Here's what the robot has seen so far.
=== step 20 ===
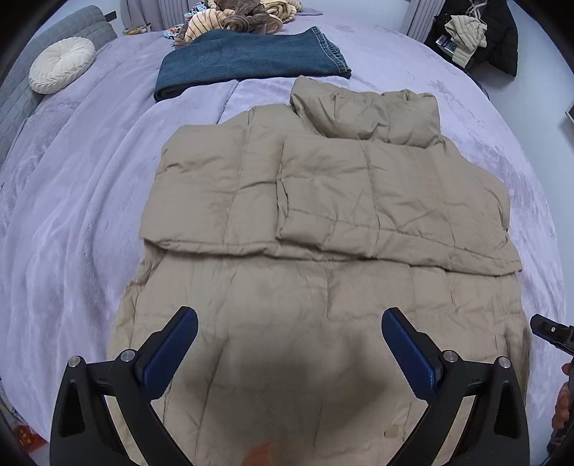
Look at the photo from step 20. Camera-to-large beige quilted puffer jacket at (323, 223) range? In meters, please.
Around 0.195 m.
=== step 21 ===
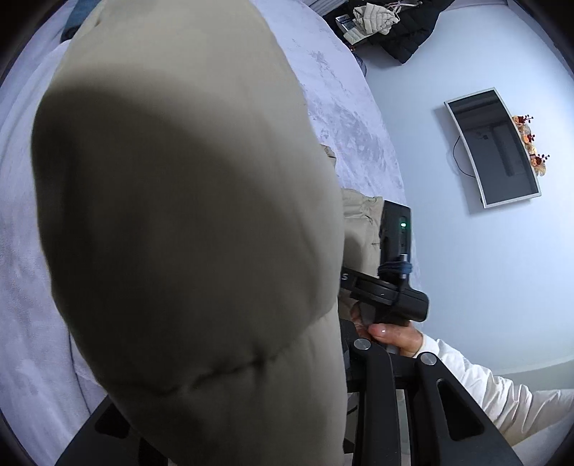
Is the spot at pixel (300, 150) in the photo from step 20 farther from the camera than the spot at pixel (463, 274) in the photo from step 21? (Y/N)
N.
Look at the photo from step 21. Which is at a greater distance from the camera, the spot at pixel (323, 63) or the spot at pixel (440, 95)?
The spot at pixel (440, 95).
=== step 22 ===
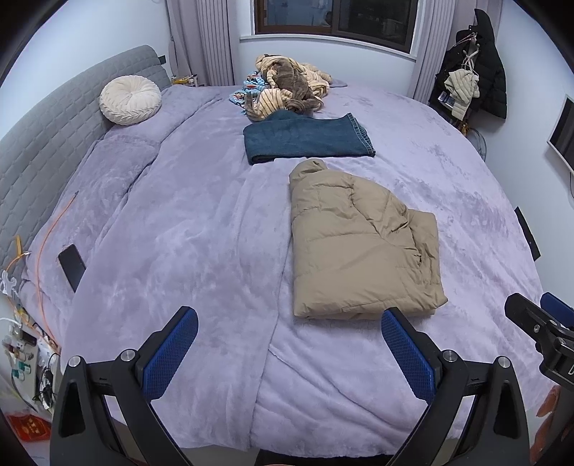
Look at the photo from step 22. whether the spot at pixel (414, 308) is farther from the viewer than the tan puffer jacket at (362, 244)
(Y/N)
N.
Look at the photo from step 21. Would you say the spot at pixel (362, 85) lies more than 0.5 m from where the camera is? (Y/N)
Y.
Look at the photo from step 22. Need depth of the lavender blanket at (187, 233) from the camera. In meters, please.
Around 0.489 m.
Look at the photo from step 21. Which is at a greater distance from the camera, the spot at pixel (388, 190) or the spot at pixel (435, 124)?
The spot at pixel (435, 124).
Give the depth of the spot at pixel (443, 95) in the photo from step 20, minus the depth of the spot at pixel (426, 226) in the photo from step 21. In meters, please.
-0.828 m.
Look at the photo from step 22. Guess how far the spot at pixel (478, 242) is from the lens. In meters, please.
Around 0.496 m.
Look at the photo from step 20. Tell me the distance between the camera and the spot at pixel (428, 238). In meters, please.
Around 0.196 m.
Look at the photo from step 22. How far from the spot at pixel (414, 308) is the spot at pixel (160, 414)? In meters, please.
Around 0.485 m.
